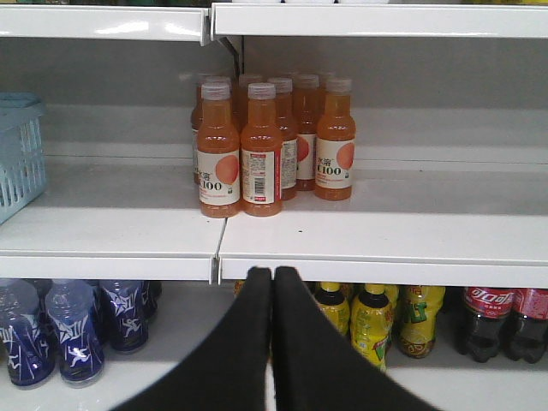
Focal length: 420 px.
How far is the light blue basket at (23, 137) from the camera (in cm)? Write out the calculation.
Real span ≈ 18.2 cm
Edge pixels: (23, 93), (23, 207)
Span in the image = 207 - 93 = 114 px
Distance = focal length × real span / span in the image = 420 × 18.2 / 114 = 67.1 cm
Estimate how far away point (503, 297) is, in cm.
71.7
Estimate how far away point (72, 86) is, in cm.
81.3
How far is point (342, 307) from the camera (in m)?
0.667
